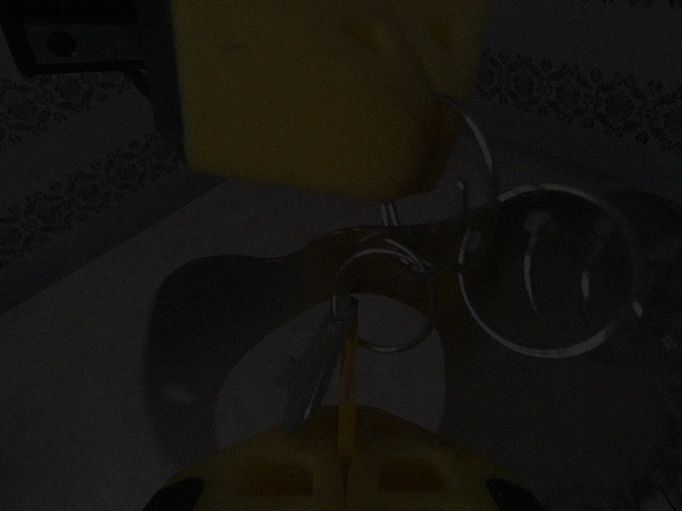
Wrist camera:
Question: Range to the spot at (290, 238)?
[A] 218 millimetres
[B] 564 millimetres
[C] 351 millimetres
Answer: B

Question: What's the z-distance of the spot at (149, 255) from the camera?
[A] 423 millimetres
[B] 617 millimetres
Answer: B

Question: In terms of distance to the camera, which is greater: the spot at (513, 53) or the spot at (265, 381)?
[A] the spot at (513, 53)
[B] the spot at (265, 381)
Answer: A

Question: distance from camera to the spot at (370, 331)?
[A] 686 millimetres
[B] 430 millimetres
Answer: B

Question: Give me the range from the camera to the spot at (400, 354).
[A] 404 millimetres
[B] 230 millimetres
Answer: A

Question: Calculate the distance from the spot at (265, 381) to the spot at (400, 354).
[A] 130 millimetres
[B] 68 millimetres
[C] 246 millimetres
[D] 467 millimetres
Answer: A

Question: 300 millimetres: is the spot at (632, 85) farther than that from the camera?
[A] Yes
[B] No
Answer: A

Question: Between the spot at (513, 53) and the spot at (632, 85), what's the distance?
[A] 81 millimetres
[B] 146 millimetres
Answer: B

